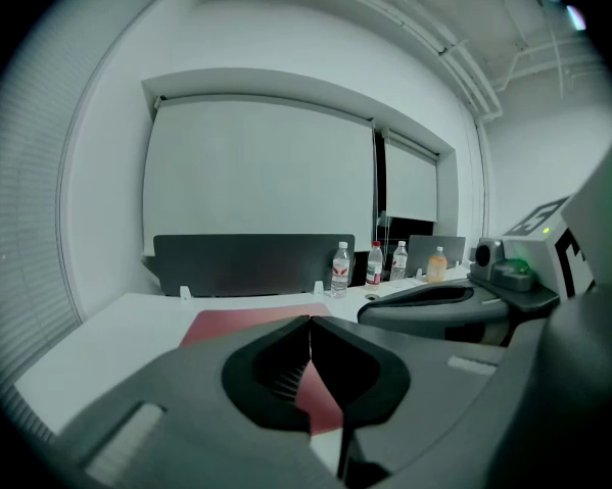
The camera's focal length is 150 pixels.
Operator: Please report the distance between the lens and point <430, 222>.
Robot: 45.6 in
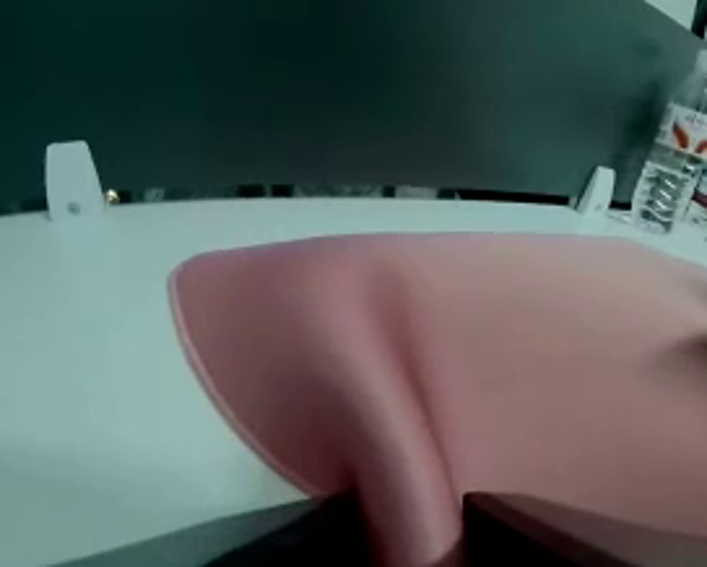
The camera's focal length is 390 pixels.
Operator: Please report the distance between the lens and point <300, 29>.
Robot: 10.6 in
